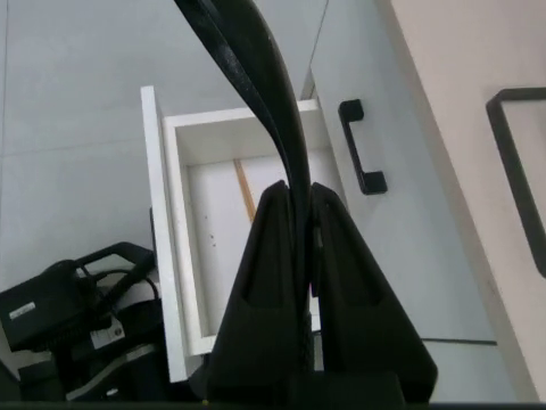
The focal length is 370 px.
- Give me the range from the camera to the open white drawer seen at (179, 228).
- approx. 19.1 in
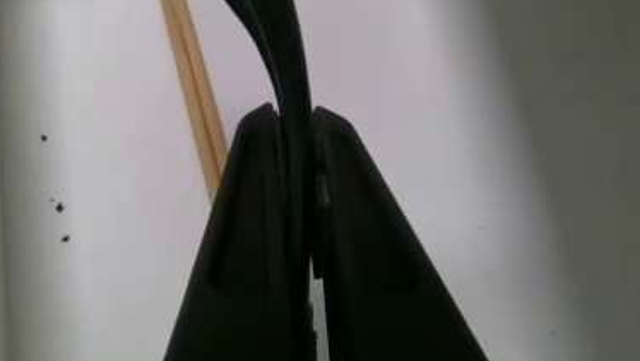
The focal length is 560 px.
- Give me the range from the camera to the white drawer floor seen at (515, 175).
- approx. 11.2 in
